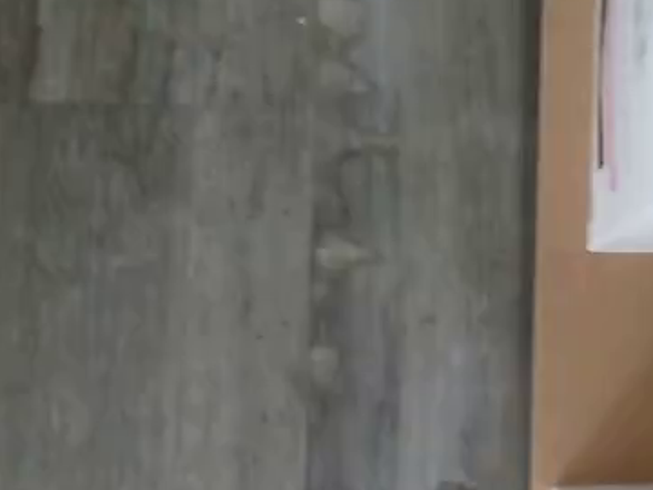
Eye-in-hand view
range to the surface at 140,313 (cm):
48.7
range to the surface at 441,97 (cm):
49.0
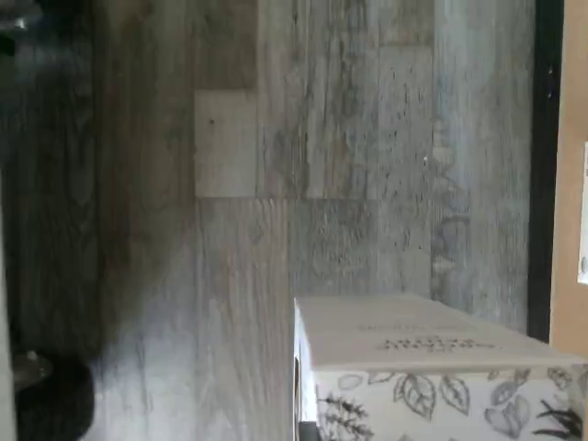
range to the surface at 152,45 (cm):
55.7
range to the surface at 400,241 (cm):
55.5
